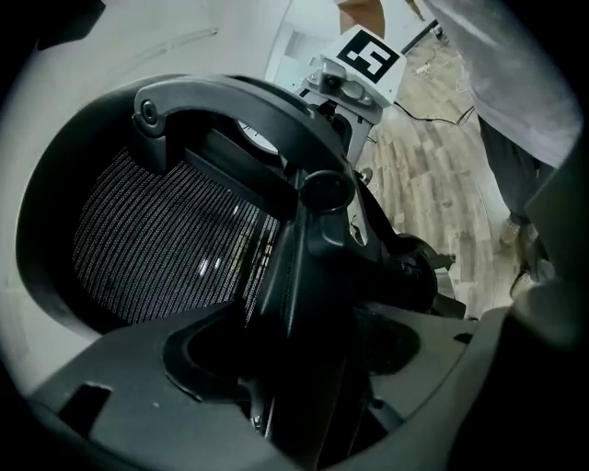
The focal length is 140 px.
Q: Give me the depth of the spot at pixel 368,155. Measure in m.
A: about 2.10 m
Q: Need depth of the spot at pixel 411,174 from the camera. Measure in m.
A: about 1.28 m
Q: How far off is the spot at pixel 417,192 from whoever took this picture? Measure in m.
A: about 1.18 m
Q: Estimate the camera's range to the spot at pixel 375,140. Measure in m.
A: about 1.98 m
